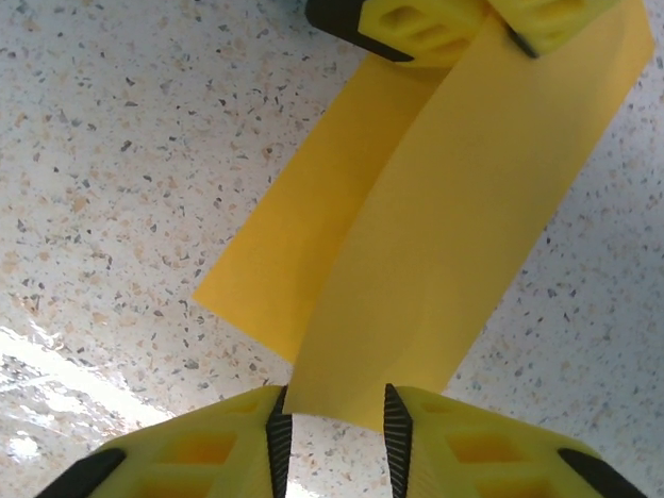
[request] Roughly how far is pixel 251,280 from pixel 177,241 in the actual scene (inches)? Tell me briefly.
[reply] Best guess: 1.1in.
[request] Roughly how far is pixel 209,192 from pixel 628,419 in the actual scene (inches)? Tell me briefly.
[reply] Best guess: 7.5in.
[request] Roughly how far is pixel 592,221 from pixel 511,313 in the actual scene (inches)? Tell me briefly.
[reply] Best guess: 2.1in.
